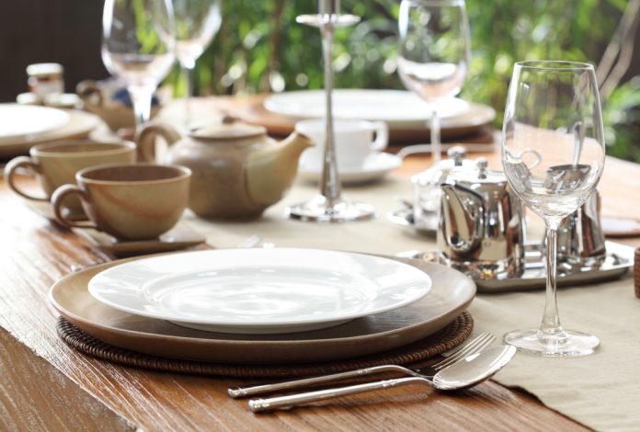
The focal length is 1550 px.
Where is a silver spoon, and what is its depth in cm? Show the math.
Location: (439, 381)
Edge pixels: (249, 407), (512, 358)
Span in pixels = √((512 - 249)² + (407 - 358)²) = 268 px
True span ≈ 18.1 cm
Depth = focal length · true span / span in pixels = 1550 · 18.1 / 268 = 104.7 cm
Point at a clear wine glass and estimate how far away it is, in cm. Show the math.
Location: (552, 171)
Edge pixels: (552, 63), (552, 356)
Span in pixels = 356 - 63 = 293 px
True span ≈ 20.9 cm
Depth = focal length · true span / span in pixels = 1550 · 20.9 / 293 = 110.6 cm
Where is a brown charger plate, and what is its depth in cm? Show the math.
Location: (266, 345)
Edge pixels: (67, 319), (468, 304)
Span in pixels = √((468 - 67)² + (319 - 304)²) = 401 px
True span ≈ 28.5 cm
Depth = focal length · true span / span in pixels = 1550 · 28.5 / 401 = 110.2 cm
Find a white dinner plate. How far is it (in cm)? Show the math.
Location: (259, 289)
Edge pixels: (91, 289), (430, 284)
Span in pixels = √((430 - 91)² + (289 - 284)²) = 339 px
True span ≈ 26.0 cm
Depth = focal length · true span / span in pixels = 1550 · 26.0 / 339 = 118.9 cm
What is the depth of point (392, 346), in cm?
108.3
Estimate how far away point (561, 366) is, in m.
1.086
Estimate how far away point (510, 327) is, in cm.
117.5
